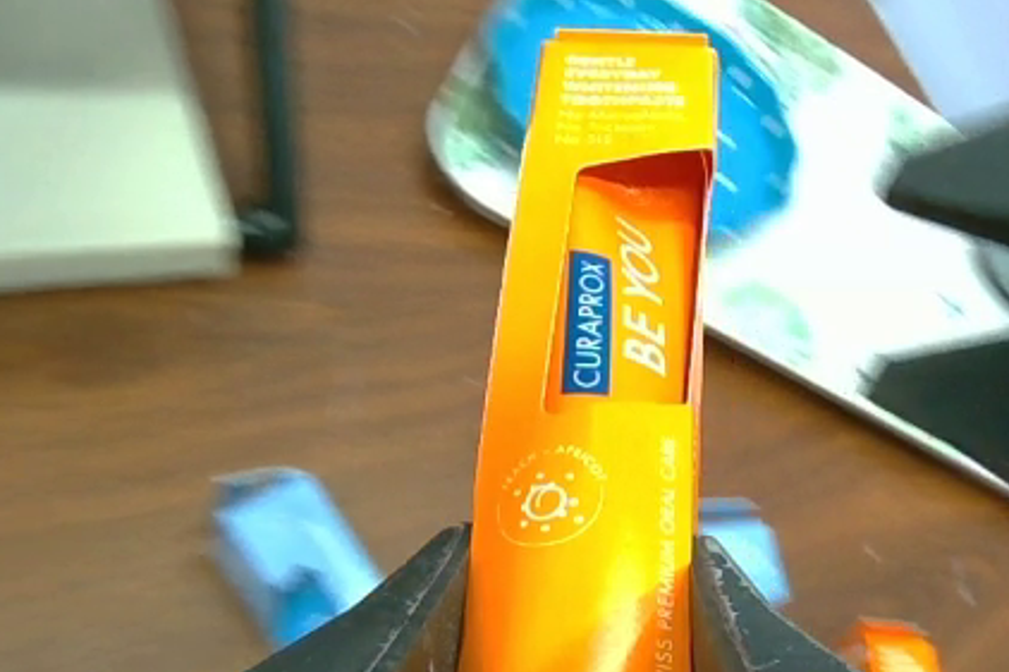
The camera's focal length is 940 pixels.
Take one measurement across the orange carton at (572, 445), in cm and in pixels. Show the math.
Physical size: about 3.3 cm
Edges: (481, 443), (696, 449)
Size in pixels = sqrt((696 - 481)^2 + (449 - 443)^2) = 215 px
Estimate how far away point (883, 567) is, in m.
0.483
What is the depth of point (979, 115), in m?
0.770
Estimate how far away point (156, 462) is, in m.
0.344
